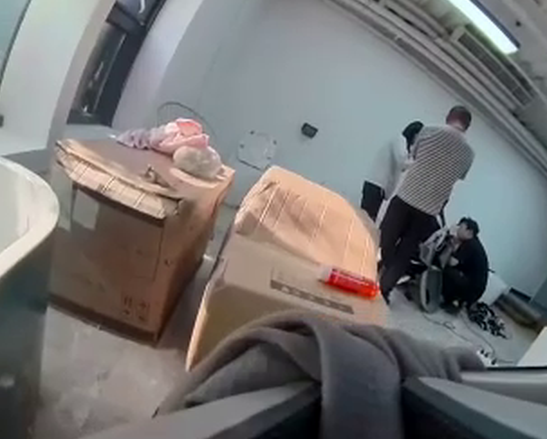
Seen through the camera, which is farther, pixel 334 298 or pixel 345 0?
pixel 345 0

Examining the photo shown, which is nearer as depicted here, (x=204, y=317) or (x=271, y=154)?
(x=204, y=317)

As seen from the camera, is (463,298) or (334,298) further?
(463,298)

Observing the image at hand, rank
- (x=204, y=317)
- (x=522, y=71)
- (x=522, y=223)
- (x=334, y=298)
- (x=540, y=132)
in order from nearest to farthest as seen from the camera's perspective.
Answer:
1. (x=204, y=317)
2. (x=334, y=298)
3. (x=522, y=71)
4. (x=540, y=132)
5. (x=522, y=223)

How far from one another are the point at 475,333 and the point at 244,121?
346.7 cm

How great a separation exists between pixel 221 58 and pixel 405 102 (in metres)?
2.18

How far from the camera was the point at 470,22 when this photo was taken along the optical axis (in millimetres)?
2066

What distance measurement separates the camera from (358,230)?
1098 mm

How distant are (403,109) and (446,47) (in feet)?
3.00

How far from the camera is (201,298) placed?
50.16 inches

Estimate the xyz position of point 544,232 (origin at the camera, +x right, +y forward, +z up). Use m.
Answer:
(4.894, 3.399, -0.107)

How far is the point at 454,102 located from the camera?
3.02m

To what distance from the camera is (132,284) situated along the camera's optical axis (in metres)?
0.84

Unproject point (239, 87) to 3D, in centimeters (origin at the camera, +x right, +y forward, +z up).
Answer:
(-42.6, 301.1, 144.0)

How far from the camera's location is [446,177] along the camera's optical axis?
5.422ft

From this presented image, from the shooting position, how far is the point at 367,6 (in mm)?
2480

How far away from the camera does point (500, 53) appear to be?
81.46 inches

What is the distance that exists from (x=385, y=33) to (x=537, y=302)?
5.93 meters

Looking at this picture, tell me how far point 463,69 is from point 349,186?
203.2 cm

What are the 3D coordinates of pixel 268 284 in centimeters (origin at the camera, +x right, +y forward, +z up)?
(-1.8, 70.1, -16.5)

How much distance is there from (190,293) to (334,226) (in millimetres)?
729

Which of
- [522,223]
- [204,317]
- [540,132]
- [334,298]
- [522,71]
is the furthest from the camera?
[522,223]

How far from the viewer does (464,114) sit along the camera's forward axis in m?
1.55
